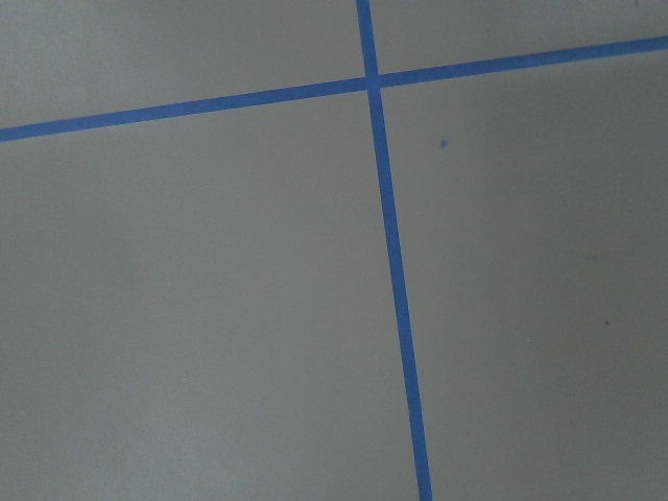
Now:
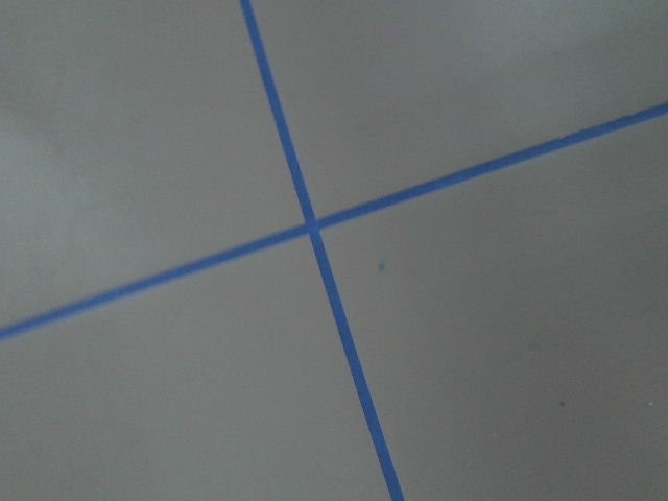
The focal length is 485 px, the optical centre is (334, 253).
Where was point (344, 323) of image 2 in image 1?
[391, 197]
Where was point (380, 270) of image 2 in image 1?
[441, 146]
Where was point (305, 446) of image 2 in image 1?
[324, 320]
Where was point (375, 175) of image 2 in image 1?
[456, 34]
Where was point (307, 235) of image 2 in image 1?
[365, 90]
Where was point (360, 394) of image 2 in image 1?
[394, 276]
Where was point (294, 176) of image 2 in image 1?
[362, 18]
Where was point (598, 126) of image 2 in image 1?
out of view
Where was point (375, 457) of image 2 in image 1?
[397, 344]
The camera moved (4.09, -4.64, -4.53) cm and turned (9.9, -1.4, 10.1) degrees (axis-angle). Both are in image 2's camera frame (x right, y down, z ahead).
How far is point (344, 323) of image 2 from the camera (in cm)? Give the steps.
Same point in image 1: (391, 197)
Lens distortion: small
With the camera's turn undone = (391, 197) rotated by (-9.9, 1.4, -10.1) degrees = (399, 270)
Shift in x = 399 − 344 = 55 px
Pixels from centre = 399 − 334 = 65 px
Depth = (focal length × move right − pixels from centre × move ahead) / shift = (485 × 4.09 − 65 × (-4.53)) / 55 = (1983.65 − (-294.45)) / 55 = 2278.1 / 55 = 41.4 cm
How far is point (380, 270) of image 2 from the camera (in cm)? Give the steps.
Same point in image 1: (441, 146)
Lens distortion: small
With the camera's turn undone = (441, 146) rotated by (-9.9, 1.4, -10.1) degrees = (438, 213)
Shift in x = 438 − 380 = 58 px
Pixels from centre = 438 − 334 = 104 px
Depth = (focal length × move right − pixels from centre × move ahead) / shift = (485 × 4.09 − 104 × (-4.53)) / 58 = (1983.65 − (-471.12)) / 58 = 2454.77 / 58 = 42.3 cm
